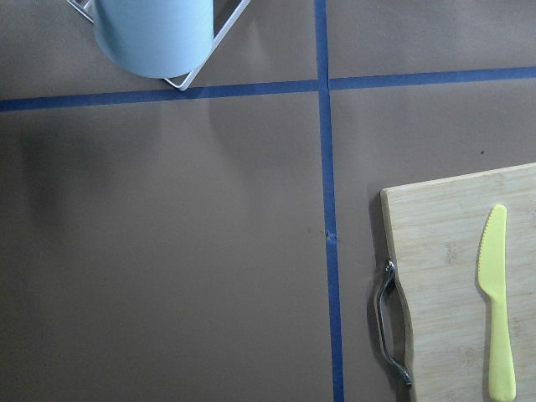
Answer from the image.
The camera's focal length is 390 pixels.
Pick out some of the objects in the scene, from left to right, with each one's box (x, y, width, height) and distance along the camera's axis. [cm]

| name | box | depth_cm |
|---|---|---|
| light blue cup | [93, 0, 121, 78] | 21.8 |
| wooden cutting board | [381, 163, 155, 239] | 33.3 |
| yellow-green plastic knife | [477, 204, 39, 198] | 33.5 |

